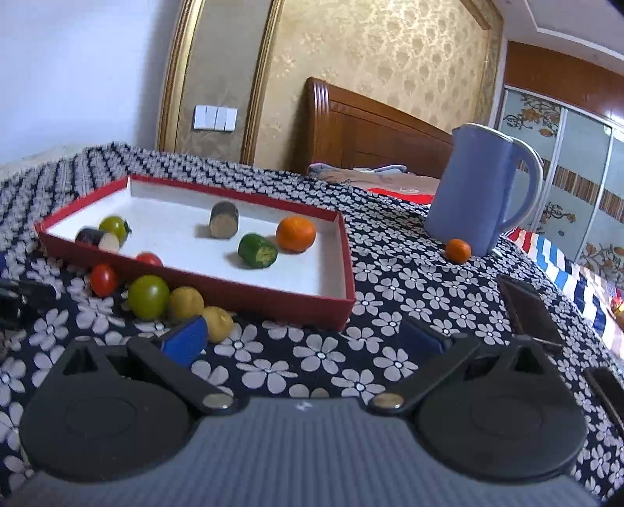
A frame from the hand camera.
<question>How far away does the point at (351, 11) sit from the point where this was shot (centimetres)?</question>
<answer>113.5 centimetres</answer>
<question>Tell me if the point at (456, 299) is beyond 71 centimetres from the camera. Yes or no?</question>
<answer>no</answer>
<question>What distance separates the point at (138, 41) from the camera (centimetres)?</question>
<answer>76.2 centimetres</answer>
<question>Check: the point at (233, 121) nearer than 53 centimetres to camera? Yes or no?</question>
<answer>no</answer>
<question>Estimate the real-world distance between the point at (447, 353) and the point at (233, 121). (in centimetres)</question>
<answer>117.9 centimetres</answer>
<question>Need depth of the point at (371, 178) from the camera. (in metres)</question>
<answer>1.292 metres</answer>
